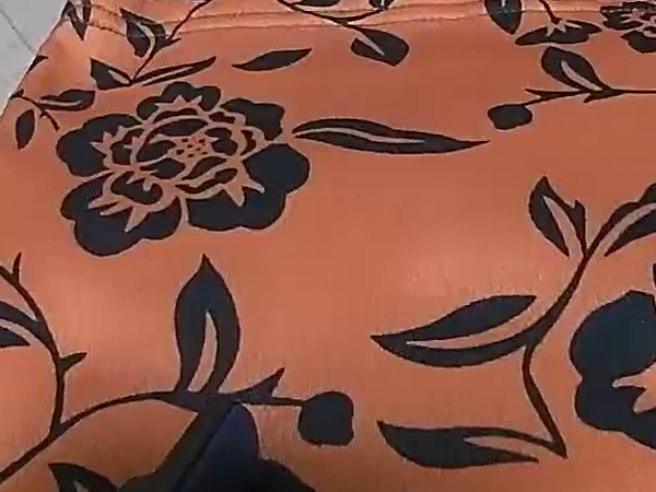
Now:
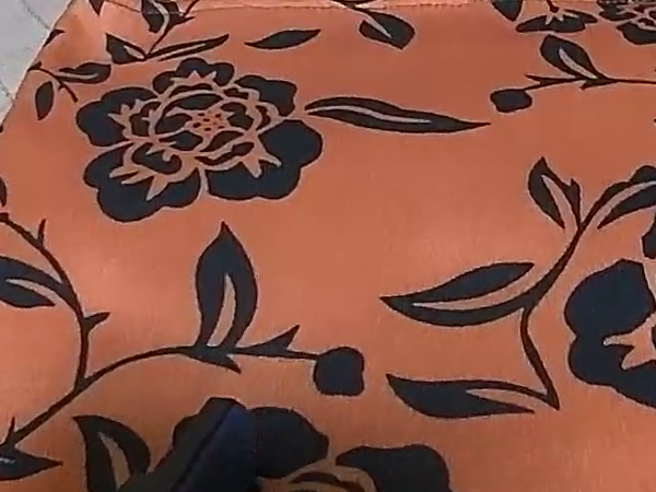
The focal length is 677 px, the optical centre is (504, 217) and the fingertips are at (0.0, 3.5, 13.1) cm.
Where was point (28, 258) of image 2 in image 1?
[3, 295]
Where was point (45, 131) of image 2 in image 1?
[24, 161]
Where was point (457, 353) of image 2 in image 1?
[454, 397]
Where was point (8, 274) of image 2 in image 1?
out of view
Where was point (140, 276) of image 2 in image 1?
[118, 313]
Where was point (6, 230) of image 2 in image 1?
out of view
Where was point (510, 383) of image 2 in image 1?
[511, 430]
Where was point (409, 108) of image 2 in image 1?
[402, 128]
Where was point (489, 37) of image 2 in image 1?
[487, 51]
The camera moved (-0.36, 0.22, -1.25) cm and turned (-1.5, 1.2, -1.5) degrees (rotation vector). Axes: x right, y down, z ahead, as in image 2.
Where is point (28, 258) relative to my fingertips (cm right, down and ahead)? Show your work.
Match in image 1: (3, 295)
Lens distortion: too large to triangulate
Estimated depth ~ 14.5 cm
Right of the camera ~ -12.5 cm
Down from the camera ~ 1.1 cm
From the fingertips = (right, down, depth) - fingertips = (-12.5, 1.1, 14.5) - (0.0, 3.5, 13.1) = (-12.5, -2.4, 1.4) cm
Is that point where the fingertips would close? no
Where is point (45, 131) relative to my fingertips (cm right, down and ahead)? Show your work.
Match in image 1: (24, 161)
Lens distortion: too large to triangulate
Estimated depth ~ 17.6 cm
Right of the camera ~ -14.5 cm
Down from the camera ~ -2.7 cm
From the fingertips = (right, down, depth) - fingertips = (-14.5, -2.7, 17.6) - (0.0, 3.5, 13.1) = (-14.5, -6.2, 4.5) cm
Is that point where the fingertips would close? no
